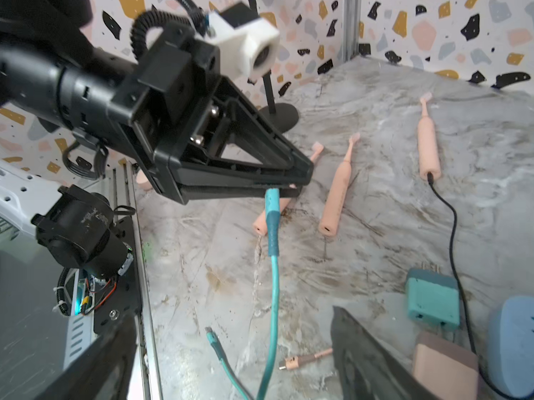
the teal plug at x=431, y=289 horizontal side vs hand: right
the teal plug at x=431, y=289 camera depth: 24.7 cm
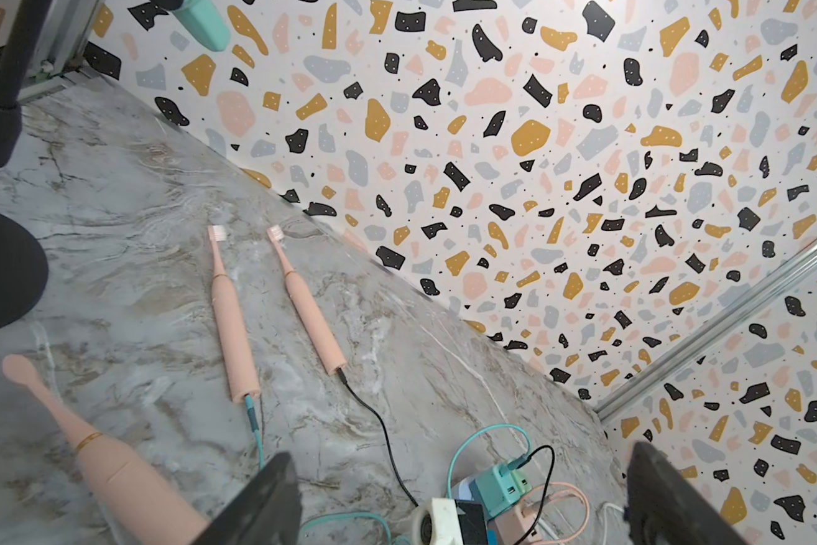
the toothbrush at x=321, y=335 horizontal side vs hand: left
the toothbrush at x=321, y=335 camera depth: 50.6 cm
